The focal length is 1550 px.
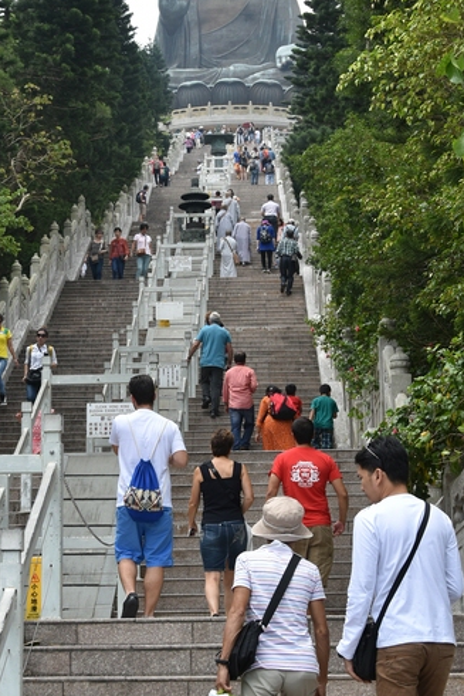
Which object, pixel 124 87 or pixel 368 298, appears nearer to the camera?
pixel 368 298

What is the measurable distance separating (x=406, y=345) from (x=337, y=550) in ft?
14.9

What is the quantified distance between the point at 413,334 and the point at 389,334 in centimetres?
24

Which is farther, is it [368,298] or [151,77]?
[151,77]

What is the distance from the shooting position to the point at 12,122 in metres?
29.9

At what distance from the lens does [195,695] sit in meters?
7.39

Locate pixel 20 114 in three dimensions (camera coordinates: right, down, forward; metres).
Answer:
(-4.14, -4.57, 30.28)

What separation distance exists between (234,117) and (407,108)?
57.8 m

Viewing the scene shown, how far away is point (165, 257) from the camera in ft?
86.6

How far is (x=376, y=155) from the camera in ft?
53.5

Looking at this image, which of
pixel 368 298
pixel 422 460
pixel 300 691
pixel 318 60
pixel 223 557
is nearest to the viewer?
pixel 300 691

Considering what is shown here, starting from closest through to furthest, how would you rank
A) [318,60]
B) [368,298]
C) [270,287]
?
[368,298] → [270,287] → [318,60]

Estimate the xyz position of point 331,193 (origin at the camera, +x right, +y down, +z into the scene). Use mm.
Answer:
(1163, -1801, 18157)

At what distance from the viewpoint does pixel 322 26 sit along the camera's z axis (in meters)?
38.4

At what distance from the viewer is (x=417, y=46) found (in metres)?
11.9

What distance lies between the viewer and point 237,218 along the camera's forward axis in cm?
2992

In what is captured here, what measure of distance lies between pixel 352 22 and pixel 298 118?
24673 millimetres

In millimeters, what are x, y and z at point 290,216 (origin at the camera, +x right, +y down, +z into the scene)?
(1271, -2865, 33883)

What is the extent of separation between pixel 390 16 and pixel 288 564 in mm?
7226

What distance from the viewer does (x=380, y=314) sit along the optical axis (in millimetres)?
15760

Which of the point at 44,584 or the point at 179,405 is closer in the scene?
the point at 44,584

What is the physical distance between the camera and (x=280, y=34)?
74.4 m

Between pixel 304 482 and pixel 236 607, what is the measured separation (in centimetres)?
296
